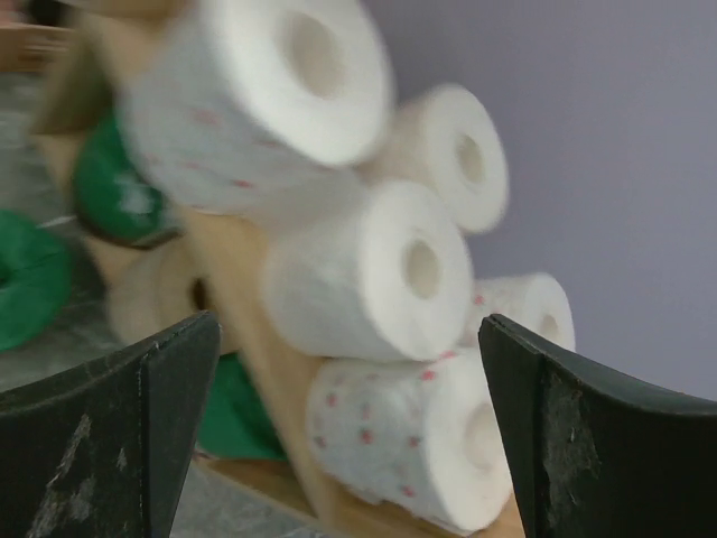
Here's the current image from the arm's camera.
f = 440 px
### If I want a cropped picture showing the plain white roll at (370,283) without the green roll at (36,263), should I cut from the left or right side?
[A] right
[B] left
[B]

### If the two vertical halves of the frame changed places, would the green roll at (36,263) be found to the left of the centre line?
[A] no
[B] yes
[A]

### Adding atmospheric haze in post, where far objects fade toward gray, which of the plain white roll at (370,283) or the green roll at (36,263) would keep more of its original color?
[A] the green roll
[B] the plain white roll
[B]

